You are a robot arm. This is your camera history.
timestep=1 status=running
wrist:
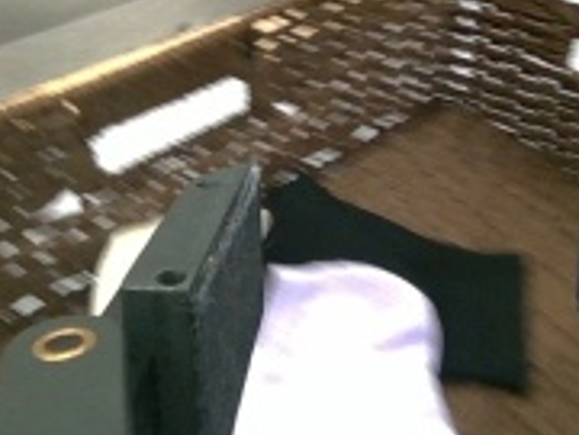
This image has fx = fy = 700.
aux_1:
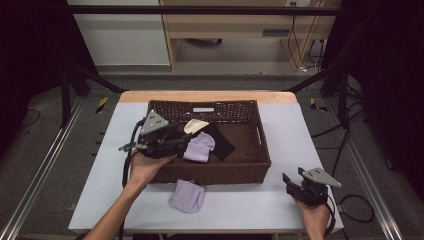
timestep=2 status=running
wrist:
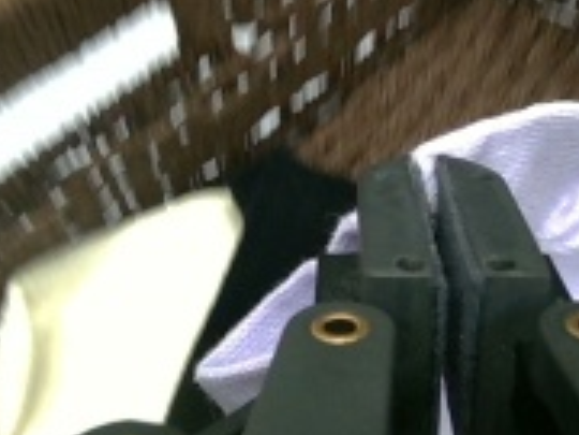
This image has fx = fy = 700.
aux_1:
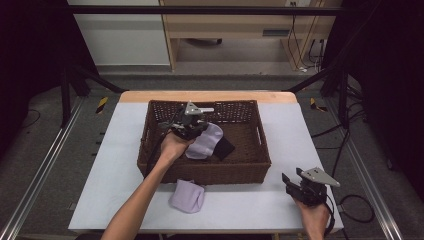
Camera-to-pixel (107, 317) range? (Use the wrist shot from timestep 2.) 22cm
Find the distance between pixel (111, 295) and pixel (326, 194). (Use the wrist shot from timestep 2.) 7cm
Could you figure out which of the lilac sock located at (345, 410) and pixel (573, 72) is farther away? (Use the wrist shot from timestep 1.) pixel (573, 72)
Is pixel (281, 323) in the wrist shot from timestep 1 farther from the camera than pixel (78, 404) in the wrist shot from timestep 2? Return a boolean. true
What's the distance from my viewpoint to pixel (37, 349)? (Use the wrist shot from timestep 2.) 21cm
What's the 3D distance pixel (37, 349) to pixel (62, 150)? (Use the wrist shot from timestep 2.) 6cm
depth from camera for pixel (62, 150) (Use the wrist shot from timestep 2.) 21cm
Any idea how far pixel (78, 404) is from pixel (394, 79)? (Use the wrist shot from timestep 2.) 17cm
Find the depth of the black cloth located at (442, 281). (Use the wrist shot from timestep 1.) 33cm
